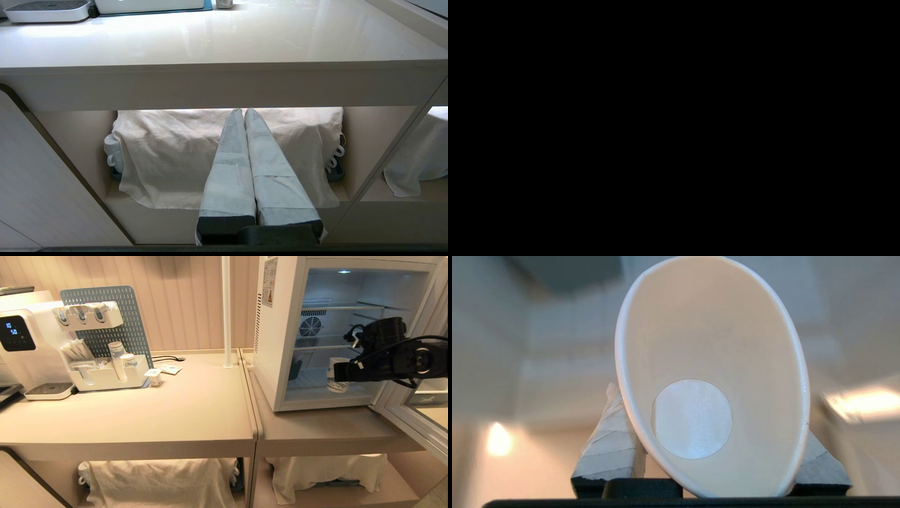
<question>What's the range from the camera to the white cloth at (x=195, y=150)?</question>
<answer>0.727 m.</answer>
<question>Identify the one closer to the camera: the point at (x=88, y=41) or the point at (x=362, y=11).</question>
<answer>The point at (x=88, y=41).</answer>
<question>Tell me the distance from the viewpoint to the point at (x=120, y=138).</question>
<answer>0.720 m.</answer>
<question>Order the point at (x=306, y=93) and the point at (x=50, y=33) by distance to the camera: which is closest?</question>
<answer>The point at (x=306, y=93).</answer>
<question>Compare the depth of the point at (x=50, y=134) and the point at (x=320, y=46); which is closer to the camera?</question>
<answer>The point at (x=320, y=46).</answer>
